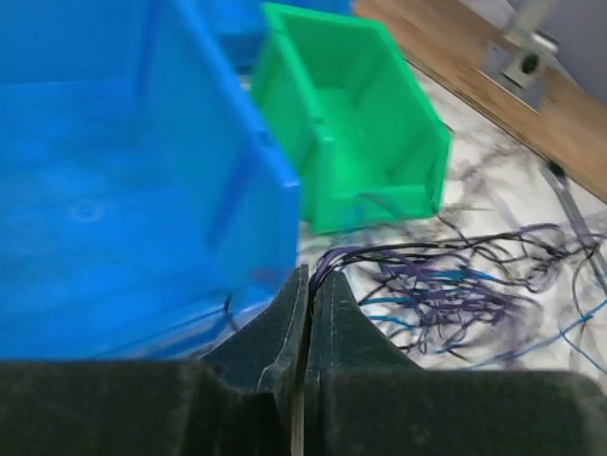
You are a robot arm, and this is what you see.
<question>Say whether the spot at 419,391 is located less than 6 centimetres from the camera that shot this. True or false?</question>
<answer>true</answer>
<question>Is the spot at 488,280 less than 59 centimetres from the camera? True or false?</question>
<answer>true</answer>
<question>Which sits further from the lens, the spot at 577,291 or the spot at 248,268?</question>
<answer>the spot at 577,291</answer>
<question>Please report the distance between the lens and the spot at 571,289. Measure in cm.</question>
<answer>around 45.1 centimetres</answer>
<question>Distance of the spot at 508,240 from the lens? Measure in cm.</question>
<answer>around 45.5 centimetres</answer>
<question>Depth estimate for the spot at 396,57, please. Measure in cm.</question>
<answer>around 40.7 centimetres</answer>
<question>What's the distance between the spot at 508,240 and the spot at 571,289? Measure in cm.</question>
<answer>around 8.0 centimetres</answer>
